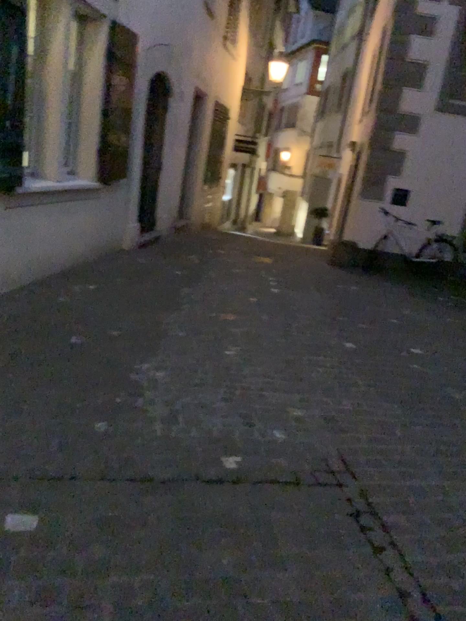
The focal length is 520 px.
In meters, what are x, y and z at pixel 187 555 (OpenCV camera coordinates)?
(-0.16, 0.89, 1.83)

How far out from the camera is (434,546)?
2.10 meters

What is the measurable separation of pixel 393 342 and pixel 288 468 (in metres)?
2.51

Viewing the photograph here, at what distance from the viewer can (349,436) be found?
9.57 ft

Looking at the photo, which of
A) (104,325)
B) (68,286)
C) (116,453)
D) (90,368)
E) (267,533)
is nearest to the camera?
(267,533)

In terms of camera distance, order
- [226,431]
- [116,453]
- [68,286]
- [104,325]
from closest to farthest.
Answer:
[116,453]
[226,431]
[104,325]
[68,286]

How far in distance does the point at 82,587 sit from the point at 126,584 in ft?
0.44

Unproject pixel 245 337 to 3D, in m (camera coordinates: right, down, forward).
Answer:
(0.11, 0.28, 4.34)

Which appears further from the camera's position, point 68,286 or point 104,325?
point 68,286

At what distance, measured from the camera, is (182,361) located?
3.60m

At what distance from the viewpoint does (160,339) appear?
156 inches

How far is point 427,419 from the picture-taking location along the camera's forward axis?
3.21 m

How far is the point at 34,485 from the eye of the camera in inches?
81.3

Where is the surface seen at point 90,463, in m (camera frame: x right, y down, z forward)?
(-0.62, 0.70, 2.27)

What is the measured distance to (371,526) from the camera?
7.13ft

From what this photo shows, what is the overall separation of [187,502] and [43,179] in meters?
3.74

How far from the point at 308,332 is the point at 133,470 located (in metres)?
2.73

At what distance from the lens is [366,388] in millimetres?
3613

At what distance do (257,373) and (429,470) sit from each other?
52.5 inches

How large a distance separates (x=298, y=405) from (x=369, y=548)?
1238 mm

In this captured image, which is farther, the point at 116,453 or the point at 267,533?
the point at 116,453

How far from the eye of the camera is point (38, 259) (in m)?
4.83

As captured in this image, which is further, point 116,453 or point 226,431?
point 226,431
